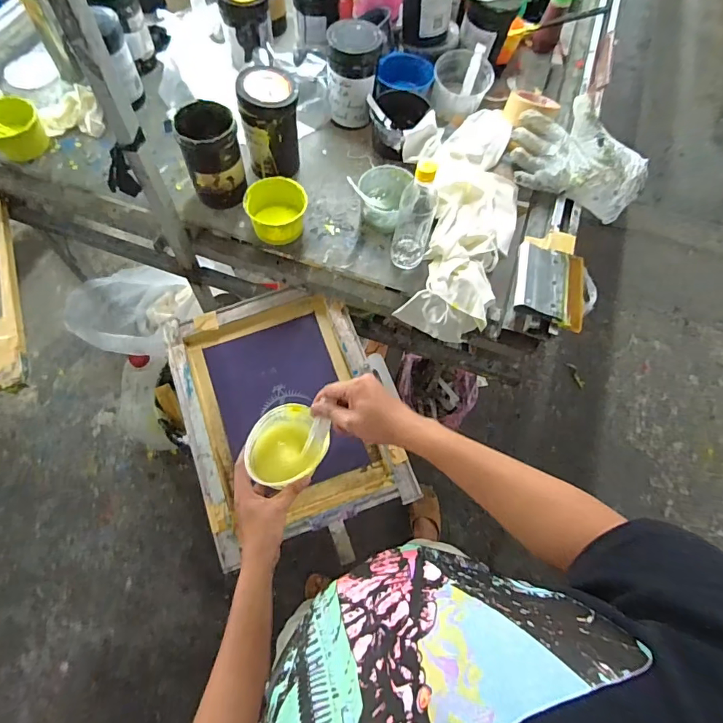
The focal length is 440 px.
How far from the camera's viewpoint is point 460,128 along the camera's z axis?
949 millimetres

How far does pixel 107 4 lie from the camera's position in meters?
0.892

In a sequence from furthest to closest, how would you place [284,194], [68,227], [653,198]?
[653,198] > [68,227] > [284,194]

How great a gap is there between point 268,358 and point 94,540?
1052 mm

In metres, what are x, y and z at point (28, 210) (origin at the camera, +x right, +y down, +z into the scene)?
(-0.804, -0.362, 1.021)

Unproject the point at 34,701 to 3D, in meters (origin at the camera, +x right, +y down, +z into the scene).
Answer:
(-0.962, 1.000, 1.219)

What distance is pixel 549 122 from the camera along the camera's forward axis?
35.56 inches

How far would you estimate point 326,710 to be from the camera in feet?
0.995

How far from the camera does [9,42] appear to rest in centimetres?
108.7

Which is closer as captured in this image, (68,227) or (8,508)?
(68,227)

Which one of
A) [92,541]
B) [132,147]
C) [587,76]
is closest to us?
[132,147]

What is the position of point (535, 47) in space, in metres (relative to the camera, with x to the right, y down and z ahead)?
(0.458, -0.835, 1.204)

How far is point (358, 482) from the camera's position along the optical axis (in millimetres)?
829

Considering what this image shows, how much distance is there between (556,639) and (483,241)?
71.2 cm

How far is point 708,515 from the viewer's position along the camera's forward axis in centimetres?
153.8

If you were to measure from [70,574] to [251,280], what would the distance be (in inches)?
47.60

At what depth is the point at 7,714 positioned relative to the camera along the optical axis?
1212 millimetres

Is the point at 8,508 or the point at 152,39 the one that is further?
the point at 8,508

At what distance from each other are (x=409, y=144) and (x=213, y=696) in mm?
973

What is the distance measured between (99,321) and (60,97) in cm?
64.5

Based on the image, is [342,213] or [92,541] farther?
[92,541]

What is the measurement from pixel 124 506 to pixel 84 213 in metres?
0.986

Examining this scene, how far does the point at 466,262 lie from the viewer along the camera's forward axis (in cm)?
82.4
